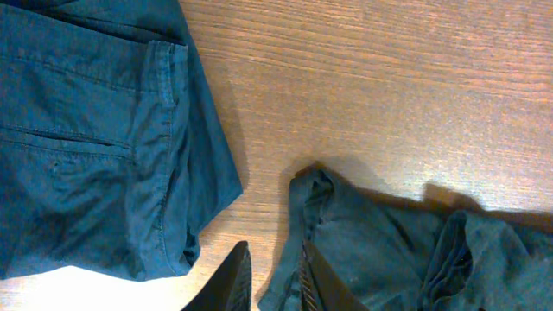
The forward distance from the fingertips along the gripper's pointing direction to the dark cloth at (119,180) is 156 mm.
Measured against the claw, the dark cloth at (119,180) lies left.
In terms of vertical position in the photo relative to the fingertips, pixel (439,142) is further up.
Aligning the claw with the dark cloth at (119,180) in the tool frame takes 149 mm left and 66 mm down.
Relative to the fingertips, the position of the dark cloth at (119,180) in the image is higher.
